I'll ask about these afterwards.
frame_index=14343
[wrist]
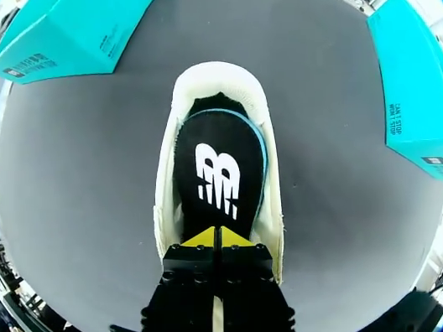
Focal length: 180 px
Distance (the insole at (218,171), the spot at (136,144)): 12.6 centimetres
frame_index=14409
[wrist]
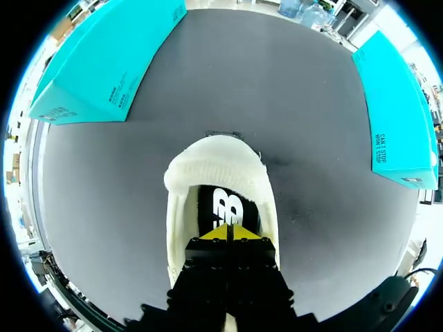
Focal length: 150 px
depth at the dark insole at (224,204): 12.7 centimetres
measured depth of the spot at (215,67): 16.7 centimetres
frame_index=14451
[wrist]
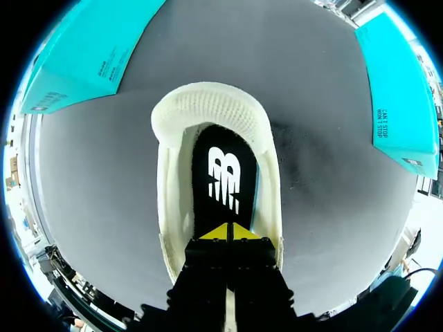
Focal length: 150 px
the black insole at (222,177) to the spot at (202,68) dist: 13.0 centimetres
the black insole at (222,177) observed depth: 11.6 centimetres
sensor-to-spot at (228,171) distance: 11.5 centimetres
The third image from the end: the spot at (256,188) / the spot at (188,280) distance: 6.4 centimetres
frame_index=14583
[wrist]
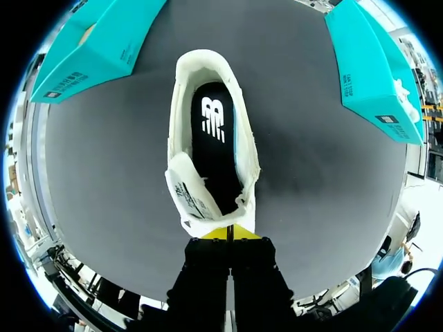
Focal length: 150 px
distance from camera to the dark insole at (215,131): 17.6 centimetres
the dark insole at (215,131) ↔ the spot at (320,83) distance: 22.7 centimetres
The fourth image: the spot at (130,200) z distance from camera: 22.7 centimetres
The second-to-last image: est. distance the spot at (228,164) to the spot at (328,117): 15.2 centimetres
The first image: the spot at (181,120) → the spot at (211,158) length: 2.9 centimetres
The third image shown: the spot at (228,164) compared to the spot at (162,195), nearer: the spot at (162,195)
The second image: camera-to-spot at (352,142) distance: 17.1 centimetres
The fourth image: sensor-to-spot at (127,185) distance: 22.1 centimetres
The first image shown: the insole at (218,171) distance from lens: 10.6 centimetres
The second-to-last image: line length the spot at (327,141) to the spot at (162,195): 19.4 centimetres
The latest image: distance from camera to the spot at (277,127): 21.7 centimetres
